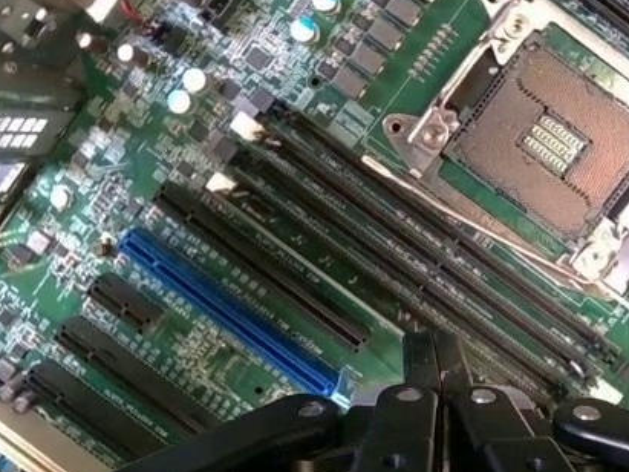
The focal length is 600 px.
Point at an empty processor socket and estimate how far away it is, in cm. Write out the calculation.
Location: (557, 137)
Edges: (489, 94), (620, 194)
Span in the image = √((620 - 489)² + (194 - 94)²) = 165 px
Physical span ≈ 5.7 cm
Distance = focal length · physical span / span in the image = 600 · 5.7 / 165 = 20.7 cm
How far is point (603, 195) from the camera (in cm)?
20.8
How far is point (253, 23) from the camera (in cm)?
21.3
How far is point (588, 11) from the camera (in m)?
0.21
